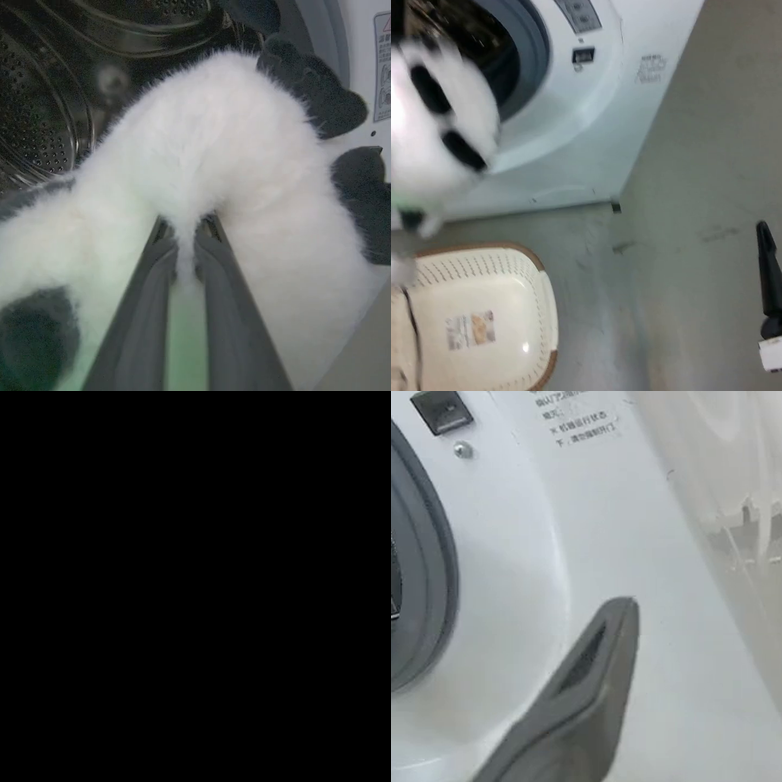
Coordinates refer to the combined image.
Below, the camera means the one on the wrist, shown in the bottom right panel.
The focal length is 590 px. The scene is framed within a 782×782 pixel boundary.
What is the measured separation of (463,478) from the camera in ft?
1.098

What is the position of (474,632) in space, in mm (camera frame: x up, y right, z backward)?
(-29, -69, -410)

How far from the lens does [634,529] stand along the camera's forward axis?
0.305 m

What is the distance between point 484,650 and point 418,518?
0.105 metres

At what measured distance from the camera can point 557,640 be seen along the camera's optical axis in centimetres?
38.2

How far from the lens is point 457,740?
484 mm

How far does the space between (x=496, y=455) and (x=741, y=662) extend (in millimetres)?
181

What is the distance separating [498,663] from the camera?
1.388ft

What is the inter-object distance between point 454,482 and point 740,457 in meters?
0.245

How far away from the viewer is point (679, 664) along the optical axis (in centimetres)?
36.0

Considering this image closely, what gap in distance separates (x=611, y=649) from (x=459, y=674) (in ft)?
1.162

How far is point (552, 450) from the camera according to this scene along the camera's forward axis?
28.7 cm

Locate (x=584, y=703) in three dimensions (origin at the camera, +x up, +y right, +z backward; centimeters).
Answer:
(-1.7, 0.0, -8.8)

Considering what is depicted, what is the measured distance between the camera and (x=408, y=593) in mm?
393
